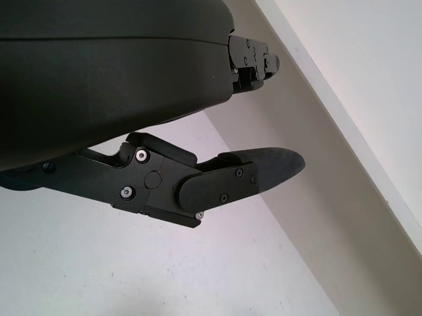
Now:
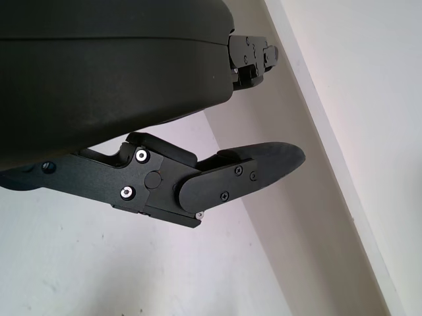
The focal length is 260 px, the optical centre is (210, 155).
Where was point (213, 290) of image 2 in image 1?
[247, 304]
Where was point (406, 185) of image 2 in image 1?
out of view
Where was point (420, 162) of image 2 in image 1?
out of view
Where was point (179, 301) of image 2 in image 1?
out of view
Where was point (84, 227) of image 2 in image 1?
[89, 269]
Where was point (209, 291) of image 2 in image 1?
[241, 306]
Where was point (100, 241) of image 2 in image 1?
[109, 280]
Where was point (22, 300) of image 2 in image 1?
out of view
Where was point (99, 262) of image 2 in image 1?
[111, 303]
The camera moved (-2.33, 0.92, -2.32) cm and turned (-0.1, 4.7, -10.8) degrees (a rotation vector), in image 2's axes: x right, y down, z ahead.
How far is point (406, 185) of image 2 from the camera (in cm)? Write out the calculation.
Same point in image 1: out of view, so can't triangulate
Depth by eye ≈ 72.0 cm
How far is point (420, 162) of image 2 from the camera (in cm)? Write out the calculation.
Same point in image 1: out of view, so can't triangulate
Depth by eye ≈ 69.9 cm
